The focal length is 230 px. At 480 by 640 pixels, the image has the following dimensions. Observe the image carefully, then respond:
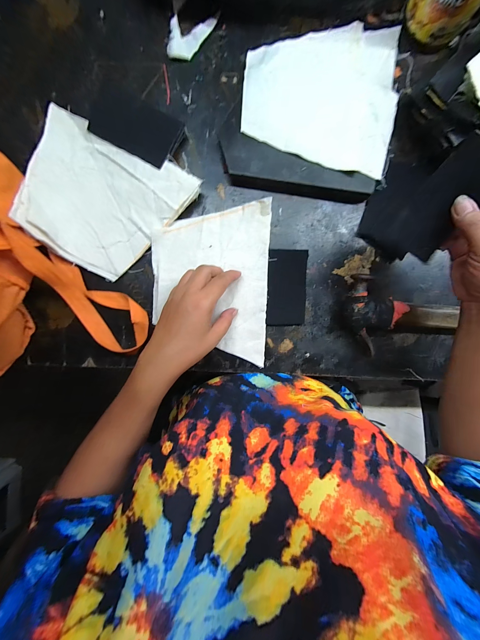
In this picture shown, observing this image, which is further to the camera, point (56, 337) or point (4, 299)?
point (56, 337)

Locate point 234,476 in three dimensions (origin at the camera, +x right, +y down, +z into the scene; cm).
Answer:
(-0.4, 12.9, 19.2)

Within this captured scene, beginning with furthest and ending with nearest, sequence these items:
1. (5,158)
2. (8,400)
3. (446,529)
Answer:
(8,400) > (5,158) > (446,529)

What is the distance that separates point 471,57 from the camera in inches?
10.10

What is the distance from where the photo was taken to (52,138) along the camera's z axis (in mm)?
298

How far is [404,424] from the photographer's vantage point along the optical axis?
573mm

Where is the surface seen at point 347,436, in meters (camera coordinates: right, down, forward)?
(0.096, 0.104, 0.207)

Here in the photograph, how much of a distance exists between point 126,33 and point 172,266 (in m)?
0.32

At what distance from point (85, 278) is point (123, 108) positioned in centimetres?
22.9

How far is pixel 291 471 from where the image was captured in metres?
0.19

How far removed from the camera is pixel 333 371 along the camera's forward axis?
34.9 centimetres

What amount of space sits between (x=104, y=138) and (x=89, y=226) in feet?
0.37

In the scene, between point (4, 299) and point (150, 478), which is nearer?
point (150, 478)

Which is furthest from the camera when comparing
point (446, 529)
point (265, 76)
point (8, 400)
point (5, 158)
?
point (8, 400)

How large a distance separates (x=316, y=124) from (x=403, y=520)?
0.41m

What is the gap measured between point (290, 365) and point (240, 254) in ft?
0.58

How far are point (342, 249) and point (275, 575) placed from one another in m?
0.35

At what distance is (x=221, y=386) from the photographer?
32.7cm

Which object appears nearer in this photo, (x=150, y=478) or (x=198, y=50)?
(x=150, y=478)

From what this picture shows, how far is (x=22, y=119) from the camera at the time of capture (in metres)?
0.31

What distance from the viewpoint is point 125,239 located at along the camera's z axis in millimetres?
319

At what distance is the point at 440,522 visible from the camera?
0.17 meters

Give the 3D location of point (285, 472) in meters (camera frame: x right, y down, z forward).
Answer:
(0.038, 0.126, 0.193)
